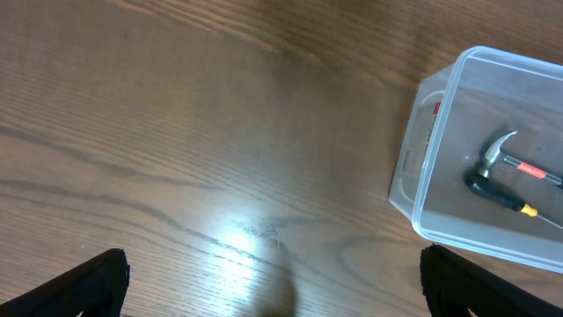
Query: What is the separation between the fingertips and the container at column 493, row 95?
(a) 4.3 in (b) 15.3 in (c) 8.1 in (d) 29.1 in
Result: (b) 15.3 in
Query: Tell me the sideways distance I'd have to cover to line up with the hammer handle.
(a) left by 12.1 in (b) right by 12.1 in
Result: (b) right by 12.1 in
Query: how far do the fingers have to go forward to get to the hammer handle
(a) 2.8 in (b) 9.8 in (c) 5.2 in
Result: (b) 9.8 in
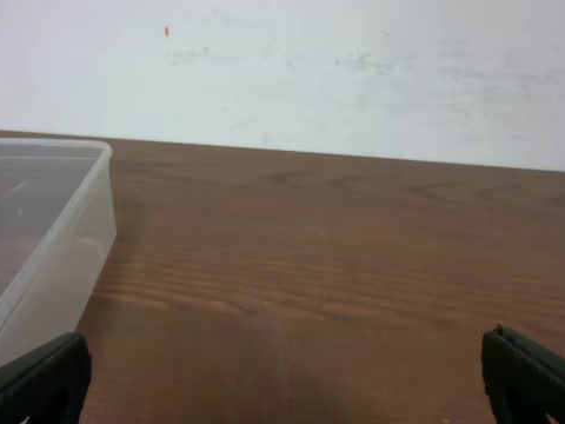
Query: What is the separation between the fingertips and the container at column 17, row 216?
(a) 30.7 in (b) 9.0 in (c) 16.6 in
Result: (c) 16.6 in
